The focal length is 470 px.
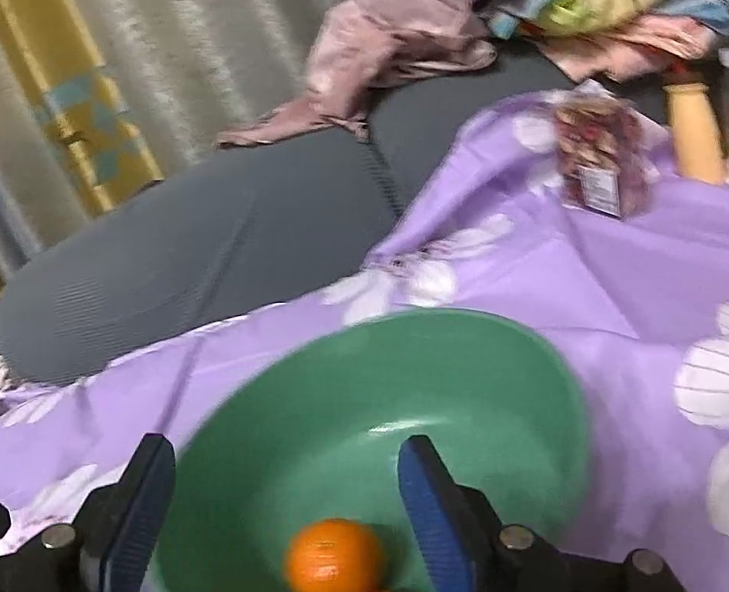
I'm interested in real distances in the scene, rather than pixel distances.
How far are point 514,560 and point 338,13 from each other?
2.258 ft

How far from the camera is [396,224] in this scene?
1.977 ft

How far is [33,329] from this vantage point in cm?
67.1

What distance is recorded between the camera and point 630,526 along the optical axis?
0.586ft

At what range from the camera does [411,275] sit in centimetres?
46.7

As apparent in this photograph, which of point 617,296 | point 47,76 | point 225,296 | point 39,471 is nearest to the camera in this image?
point 617,296

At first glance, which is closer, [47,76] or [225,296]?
[225,296]

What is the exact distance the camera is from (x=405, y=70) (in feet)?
1.867

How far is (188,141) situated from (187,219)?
453mm

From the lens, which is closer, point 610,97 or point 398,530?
point 398,530

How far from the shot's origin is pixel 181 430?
1.285 feet

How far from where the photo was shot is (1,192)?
915 millimetres

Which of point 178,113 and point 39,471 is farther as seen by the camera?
point 178,113

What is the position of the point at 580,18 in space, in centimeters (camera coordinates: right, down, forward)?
(25.9, -31.5, 43.2)

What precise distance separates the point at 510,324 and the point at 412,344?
0.068 m

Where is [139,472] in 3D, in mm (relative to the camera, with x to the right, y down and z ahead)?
(-48, 38, 88)

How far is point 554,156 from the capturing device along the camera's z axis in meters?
0.513

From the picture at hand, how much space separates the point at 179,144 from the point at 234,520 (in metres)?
0.944

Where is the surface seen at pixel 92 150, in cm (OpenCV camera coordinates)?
(-61.9, -35.4, 93.5)

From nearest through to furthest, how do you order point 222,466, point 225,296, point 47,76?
point 222,466, point 225,296, point 47,76

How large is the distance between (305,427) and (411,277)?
21.7 cm

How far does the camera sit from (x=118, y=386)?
0.537m

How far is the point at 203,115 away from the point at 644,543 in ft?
3.486
